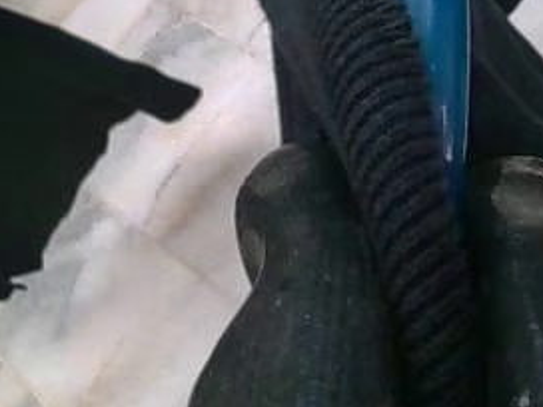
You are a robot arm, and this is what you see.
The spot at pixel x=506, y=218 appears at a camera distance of 6.8 cm.
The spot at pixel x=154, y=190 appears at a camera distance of 108.4 cm.
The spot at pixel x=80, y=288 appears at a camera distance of 111.9 cm.
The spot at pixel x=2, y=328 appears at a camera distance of 118.1 cm.
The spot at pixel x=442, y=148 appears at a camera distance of 7.0 cm.
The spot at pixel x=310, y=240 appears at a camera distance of 6.9 cm.
